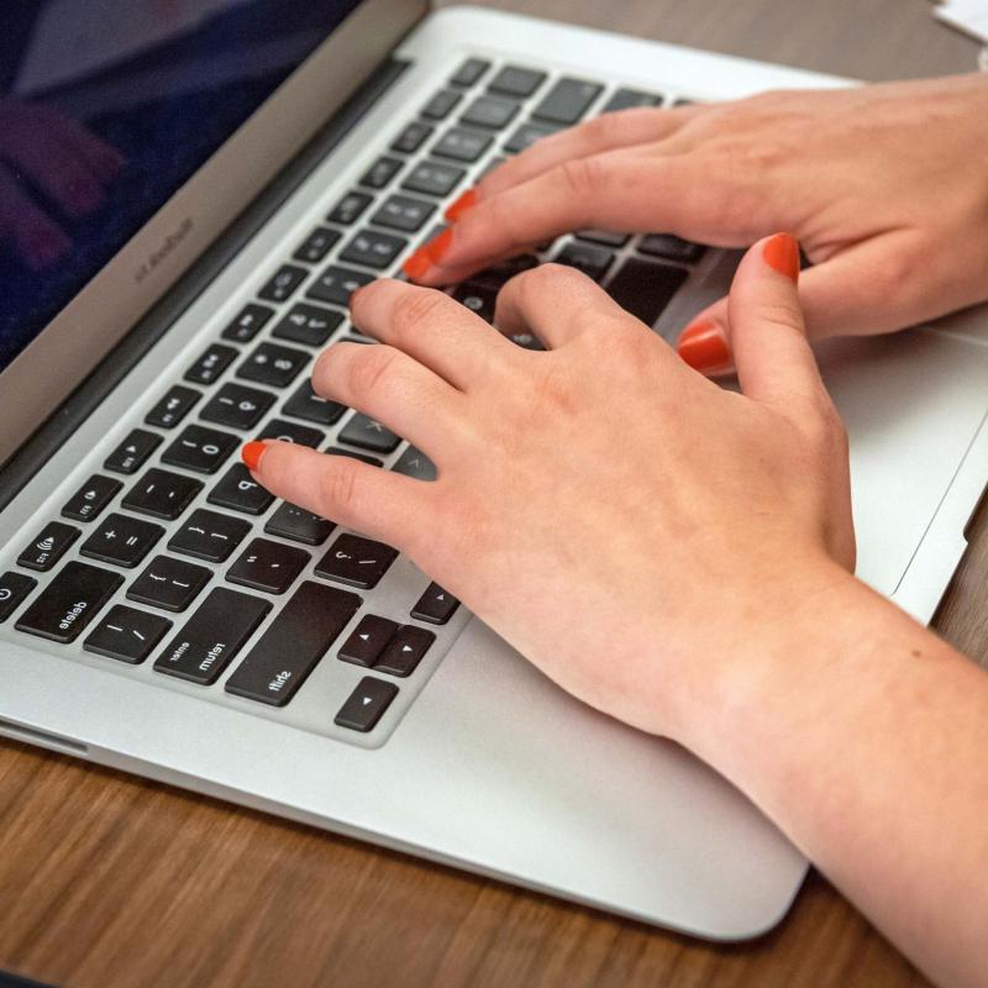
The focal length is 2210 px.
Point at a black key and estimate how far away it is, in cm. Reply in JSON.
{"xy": [293, 644], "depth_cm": 54.9}
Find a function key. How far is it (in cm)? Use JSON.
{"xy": [48, 546], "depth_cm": 58.1}
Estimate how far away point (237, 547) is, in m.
0.579
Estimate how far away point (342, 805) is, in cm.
51.6
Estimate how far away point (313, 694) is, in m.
0.539
